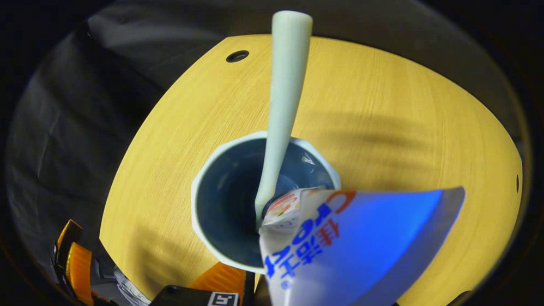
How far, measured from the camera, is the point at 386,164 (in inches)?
7.37

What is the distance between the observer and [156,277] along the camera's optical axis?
0.183m

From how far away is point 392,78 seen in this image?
233 millimetres

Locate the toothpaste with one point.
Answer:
[355,259]

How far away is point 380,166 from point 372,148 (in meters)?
0.028

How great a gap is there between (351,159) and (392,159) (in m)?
0.058

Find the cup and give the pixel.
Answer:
(224, 210)

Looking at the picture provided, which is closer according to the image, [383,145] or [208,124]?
[383,145]

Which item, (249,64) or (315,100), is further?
(249,64)

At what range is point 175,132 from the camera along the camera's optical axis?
29.1cm

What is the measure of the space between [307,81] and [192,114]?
0.713ft

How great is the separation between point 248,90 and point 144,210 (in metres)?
0.311

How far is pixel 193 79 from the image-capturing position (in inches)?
13.94

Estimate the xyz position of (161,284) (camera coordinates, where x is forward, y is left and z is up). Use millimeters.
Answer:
(174, 200, -259)

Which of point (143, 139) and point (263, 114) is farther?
point (143, 139)

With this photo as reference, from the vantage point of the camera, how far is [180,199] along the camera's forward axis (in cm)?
23.1

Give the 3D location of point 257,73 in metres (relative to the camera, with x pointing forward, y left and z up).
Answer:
(0.304, 0.028, 0.174)

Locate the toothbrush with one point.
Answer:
(283,106)

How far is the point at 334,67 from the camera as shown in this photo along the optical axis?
0.272 m

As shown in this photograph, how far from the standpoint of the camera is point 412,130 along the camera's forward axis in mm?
192
